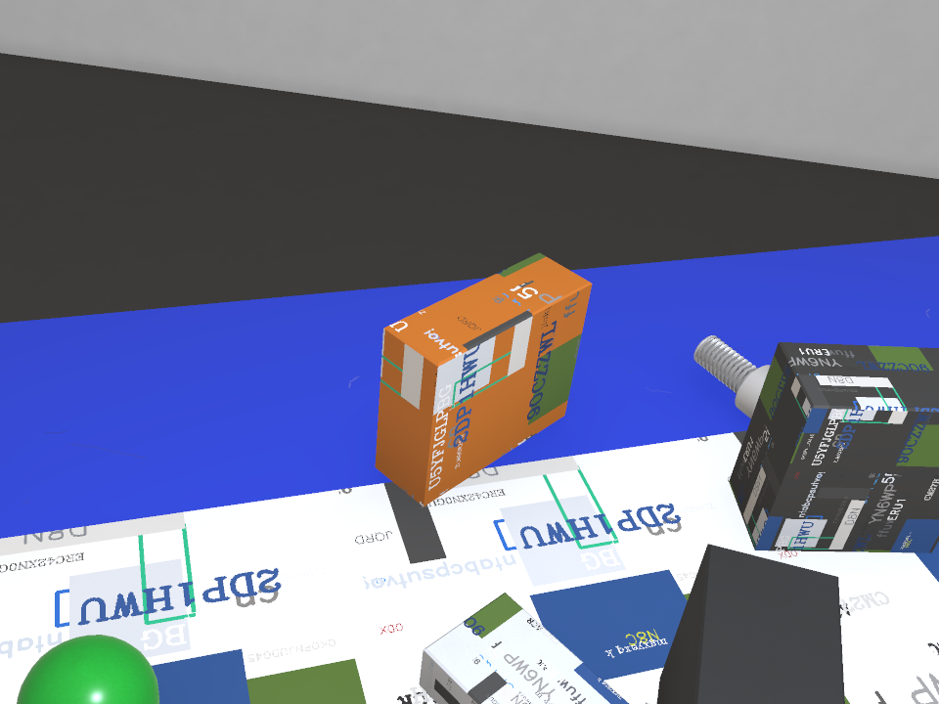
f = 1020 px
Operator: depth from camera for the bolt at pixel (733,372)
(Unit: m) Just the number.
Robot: 0.471
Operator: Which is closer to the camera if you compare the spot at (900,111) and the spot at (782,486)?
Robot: spot at (782,486)
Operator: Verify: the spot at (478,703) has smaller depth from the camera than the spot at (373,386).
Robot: Yes
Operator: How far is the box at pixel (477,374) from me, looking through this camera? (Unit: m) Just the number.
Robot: 0.384
